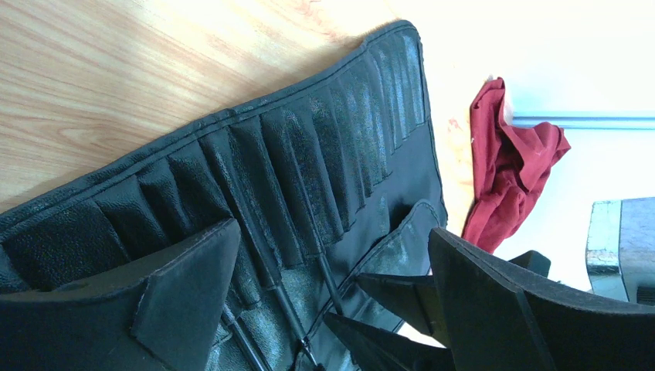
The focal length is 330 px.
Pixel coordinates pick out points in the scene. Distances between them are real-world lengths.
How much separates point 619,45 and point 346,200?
45.1 centimetres

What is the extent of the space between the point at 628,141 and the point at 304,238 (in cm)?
73.4

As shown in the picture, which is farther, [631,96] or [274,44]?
[631,96]

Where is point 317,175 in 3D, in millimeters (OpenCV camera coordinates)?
(-9, -8, 186)

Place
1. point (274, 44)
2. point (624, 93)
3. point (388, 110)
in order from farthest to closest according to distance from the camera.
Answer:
point (624, 93)
point (388, 110)
point (274, 44)

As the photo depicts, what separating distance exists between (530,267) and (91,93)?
7.64 inches

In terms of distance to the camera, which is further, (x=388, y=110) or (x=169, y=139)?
(x=388, y=110)

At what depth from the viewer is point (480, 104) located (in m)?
0.450

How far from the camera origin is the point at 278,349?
18.5cm

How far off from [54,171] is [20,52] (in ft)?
0.109

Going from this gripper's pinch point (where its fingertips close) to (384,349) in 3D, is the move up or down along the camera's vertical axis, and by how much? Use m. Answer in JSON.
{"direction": "down", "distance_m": 0.066}

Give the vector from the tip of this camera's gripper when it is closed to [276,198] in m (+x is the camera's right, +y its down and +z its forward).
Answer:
(-0.027, -0.014, 0.015)

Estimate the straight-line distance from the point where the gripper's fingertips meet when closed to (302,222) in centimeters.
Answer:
3.7

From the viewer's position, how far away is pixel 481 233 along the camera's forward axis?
1.664ft

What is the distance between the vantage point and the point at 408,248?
29.6cm

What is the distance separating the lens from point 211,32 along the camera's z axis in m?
0.135

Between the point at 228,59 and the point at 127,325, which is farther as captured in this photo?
the point at 228,59

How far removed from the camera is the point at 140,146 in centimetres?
11.9

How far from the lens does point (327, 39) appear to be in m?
0.193

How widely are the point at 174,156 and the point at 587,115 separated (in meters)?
0.792

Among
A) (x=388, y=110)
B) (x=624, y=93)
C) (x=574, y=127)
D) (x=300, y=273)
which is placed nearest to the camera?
(x=300, y=273)

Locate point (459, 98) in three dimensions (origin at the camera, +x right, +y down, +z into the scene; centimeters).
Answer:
(15.1, -10.8, 39.7)

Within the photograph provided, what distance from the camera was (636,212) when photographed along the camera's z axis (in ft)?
0.376

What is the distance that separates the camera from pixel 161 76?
0.122 metres

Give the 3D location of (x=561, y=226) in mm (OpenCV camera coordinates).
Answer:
(462, 76, 667)

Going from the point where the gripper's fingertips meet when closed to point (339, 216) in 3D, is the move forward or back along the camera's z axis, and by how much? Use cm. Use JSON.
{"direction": "forward", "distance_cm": 6.2}
